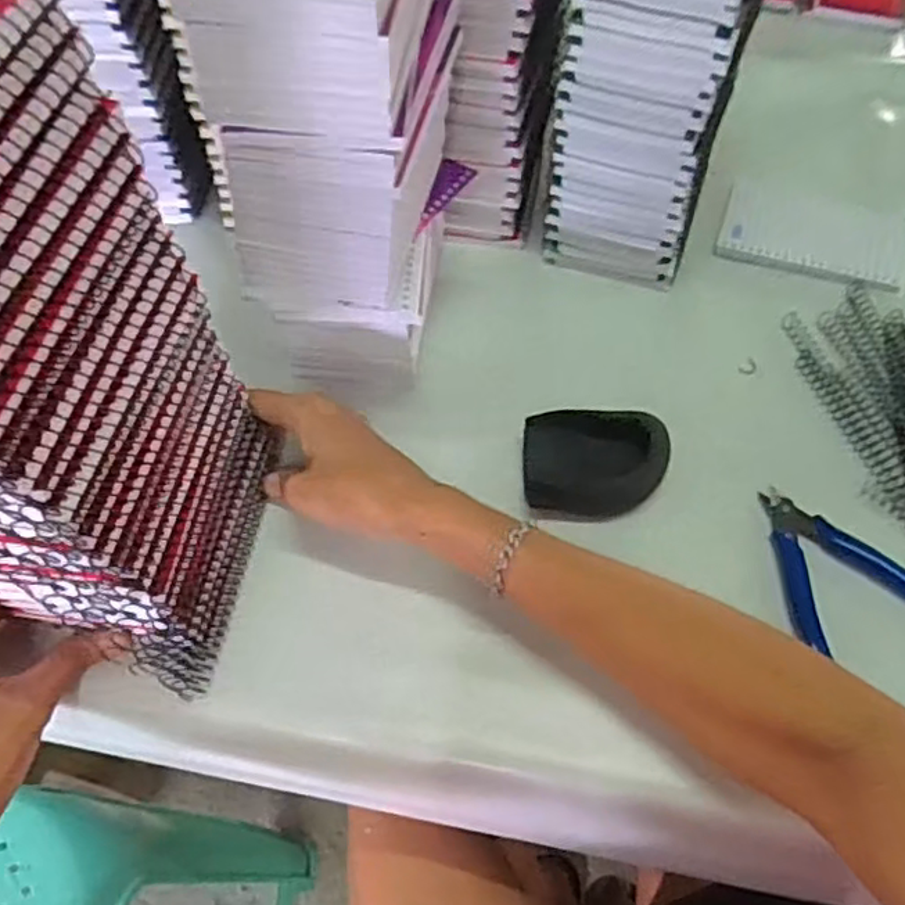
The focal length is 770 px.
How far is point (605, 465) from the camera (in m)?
0.450
